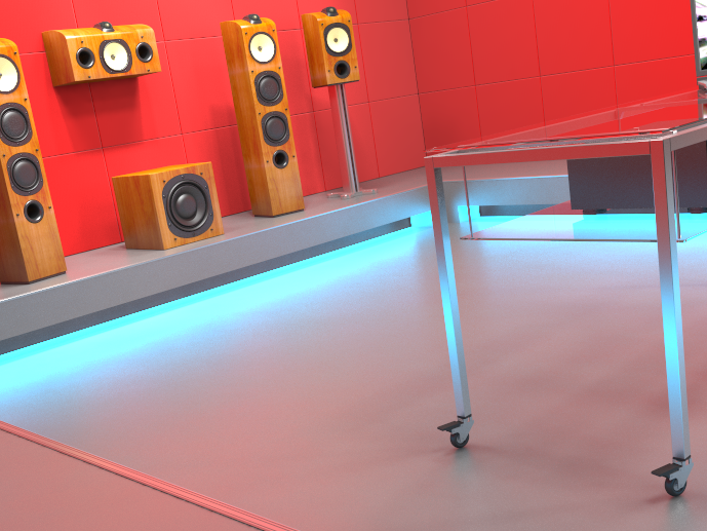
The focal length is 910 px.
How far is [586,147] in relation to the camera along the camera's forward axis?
5.62ft

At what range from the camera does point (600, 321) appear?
9.68 feet

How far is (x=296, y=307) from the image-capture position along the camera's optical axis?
3.81m

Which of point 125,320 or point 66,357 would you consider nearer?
point 66,357

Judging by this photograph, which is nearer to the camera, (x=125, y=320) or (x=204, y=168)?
(x=125, y=320)

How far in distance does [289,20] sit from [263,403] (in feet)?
11.4

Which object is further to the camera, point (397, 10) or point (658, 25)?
point (397, 10)

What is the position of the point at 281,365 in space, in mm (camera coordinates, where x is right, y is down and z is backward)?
(-238, 330, -2996)

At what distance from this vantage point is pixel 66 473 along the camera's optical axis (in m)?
1.61

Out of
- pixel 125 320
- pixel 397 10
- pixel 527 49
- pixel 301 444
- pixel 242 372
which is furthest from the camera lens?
pixel 397 10

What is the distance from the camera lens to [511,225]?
2.14 meters

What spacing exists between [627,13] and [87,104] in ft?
9.83

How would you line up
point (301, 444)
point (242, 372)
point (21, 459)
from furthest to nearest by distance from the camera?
point (242, 372) → point (301, 444) → point (21, 459)

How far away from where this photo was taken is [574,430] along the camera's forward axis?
2112mm

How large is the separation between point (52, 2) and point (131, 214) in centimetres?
112

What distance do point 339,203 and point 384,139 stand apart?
1269 millimetres

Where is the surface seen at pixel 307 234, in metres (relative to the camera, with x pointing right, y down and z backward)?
(-0.24, -0.16, -4.66)

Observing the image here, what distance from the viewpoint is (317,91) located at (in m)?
5.74

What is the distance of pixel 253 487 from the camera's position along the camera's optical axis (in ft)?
6.74

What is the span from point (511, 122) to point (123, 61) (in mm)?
2554

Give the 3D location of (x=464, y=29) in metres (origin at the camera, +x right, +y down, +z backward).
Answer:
(0.72, -1.53, -6.00)

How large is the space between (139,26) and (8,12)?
0.62 meters

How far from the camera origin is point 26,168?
385 centimetres
